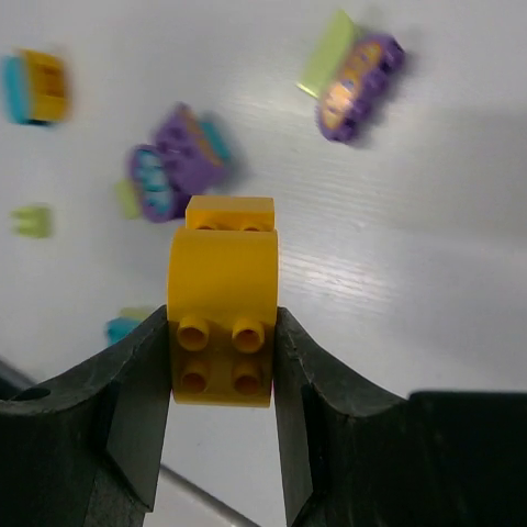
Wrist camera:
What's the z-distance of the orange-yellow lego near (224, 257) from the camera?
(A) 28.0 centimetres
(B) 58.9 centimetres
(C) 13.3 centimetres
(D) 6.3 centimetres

(C) 13.3 centimetres

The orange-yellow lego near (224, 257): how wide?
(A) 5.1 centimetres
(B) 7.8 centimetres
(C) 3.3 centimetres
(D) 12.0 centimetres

(C) 3.3 centimetres

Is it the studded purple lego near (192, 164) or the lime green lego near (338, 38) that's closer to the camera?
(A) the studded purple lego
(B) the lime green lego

(B) the lime green lego

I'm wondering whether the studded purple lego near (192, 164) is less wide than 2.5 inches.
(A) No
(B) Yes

(B) Yes

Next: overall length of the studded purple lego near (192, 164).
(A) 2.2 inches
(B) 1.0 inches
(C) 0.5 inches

(A) 2.2 inches

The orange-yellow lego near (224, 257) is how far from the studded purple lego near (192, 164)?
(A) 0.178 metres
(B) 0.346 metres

(A) 0.178 metres

